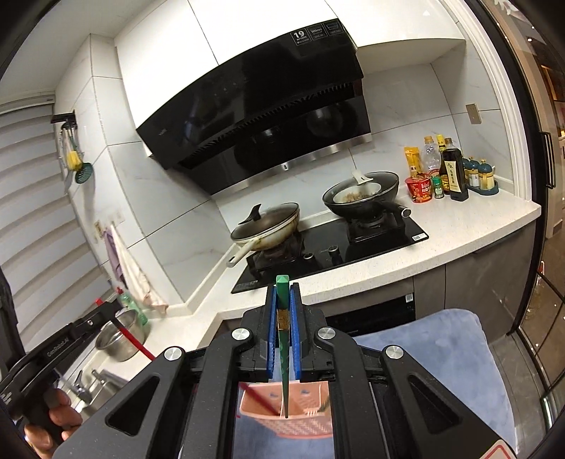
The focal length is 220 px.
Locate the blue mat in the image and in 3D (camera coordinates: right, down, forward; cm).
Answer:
[448, 349], at (34.6, 23.5, 31.5)

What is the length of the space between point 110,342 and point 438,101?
6.421 feet

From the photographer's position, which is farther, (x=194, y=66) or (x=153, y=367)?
(x=194, y=66)

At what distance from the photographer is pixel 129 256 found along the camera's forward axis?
72.6cm

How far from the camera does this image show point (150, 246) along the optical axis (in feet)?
2.330

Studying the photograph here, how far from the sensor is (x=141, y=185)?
28.47 inches

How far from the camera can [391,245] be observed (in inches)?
26.36

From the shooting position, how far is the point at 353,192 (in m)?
0.910

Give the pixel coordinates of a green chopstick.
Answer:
[283,353]

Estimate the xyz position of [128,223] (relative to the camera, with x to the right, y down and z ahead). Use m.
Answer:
(-0.594, -0.052, 0.683)

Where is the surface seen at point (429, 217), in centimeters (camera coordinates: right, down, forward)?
(57.0, -7.9, 72.2)

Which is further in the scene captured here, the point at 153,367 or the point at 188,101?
the point at 188,101

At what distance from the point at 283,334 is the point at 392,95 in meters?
1.182

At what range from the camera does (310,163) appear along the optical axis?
105.4cm

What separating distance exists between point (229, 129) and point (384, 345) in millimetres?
853

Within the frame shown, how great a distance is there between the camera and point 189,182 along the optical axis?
40.66 inches

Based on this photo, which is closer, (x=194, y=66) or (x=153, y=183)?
(x=194, y=66)

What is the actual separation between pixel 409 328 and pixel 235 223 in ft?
3.484

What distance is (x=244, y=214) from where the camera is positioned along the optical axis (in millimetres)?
1230
